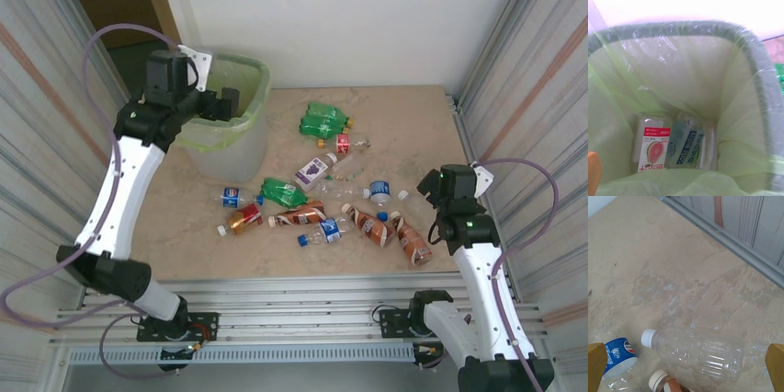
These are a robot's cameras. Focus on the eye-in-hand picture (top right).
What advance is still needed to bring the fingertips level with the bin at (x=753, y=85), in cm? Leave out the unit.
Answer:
12.3
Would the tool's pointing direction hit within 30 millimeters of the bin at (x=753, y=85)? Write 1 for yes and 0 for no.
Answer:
0
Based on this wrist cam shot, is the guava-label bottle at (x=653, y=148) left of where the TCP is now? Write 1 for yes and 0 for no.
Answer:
1
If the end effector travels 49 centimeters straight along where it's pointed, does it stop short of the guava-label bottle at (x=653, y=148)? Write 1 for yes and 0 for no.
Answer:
0
